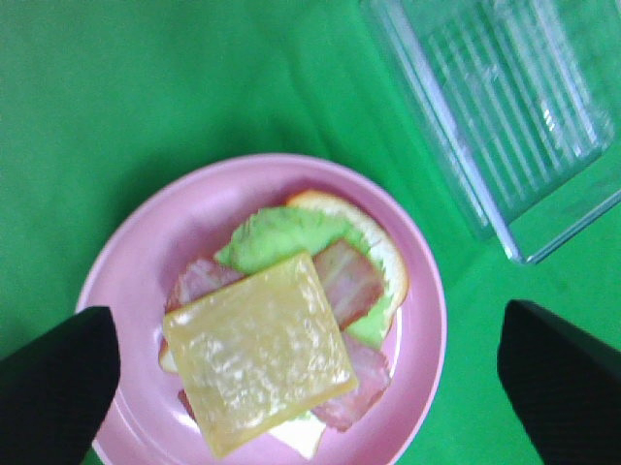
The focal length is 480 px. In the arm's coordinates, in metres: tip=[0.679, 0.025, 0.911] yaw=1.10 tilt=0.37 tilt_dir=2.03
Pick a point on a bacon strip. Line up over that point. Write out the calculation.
Bacon strip: pixel (345, 409)
Where the gripper would land: (242, 250)
Gap right in the image ≈ 0.059 m
Gap up in the image ≈ -0.091 m
Image right, in the arm's axes = (cos(yaw), sin(yaw)) = (cos(1.10), sin(1.10)) = (0.454, 0.891)
Image up, in the arm's axes = (-sin(yaw), cos(yaw)) = (-0.891, 0.454)
Move = gap right × image right + gap up × image up = 0.059 × (0.454, 0.891) + (-0.091) × (-0.891, 0.454) = (0.108, 0.011) m
Goal = tip + move = (0.679, 0.025) + (0.108, 0.011) = (0.787, 0.036) m
Length of the move = √(0.108² + 0.011²) = 0.109 m
Lined up before moving (within 0.02 m)? 0.109 ≥ 0.02, so no
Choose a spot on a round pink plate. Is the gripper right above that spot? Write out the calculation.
Round pink plate: pixel (190, 218)
Where the gripper would land: (242, 250)
Gap right in the image ≈ -0.027 m
Gap up in the image ≈ 0.015 m
Image right, in the arm's axes = (cos(yaw), sin(yaw)) = (cos(1.10), sin(1.10)) = (0.454, 0.891)
Image up, in the arm's axes = (-sin(yaw), cos(yaw)) = (-0.891, 0.454)
Move = gap right × image right + gap up × image up = -0.027 × (0.454, 0.891) + 0.015 × (-0.891, 0.454) = (-0.026, -0.017) m
Goal = tip + move = (0.679, 0.025) + (-0.026, -0.017) = (0.653, 0.008) m
Length of the move = √((-0.026)² + (-0.017)²) = 0.031 m
Lined up (within 0.02 m)? 0.031 ≥ 0.02, so no
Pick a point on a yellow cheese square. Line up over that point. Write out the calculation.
Yellow cheese square: pixel (257, 348)
Where the gripper would land: (242, 250)
Gap right in the image ≈ 0.008 m
Gap up in the image ≈ -0.054 m
Image right, in the arm's axes = (cos(yaw), sin(yaw)) = (cos(1.10), sin(1.10)) = (0.454, 0.891)
Image up, in the arm's axes = (-sin(yaw), cos(yaw)) = (-0.891, 0.454)
Move = gap right × image right + gap up × image up = 0.008 × (0.454, 0.891) + (-0.054) × (-0.891, 0.454) = (0.052, -0.017) m
Goal = tip + move = (0.679, 0.025) + (0.052, -0.017) = (0.731, 0.008) m
Length of the move = √(0.052² + (-0.017)²) = 0.055 m
Lined up before moving (within 0.02 m)? 0.055 ≥ 0.02, so no
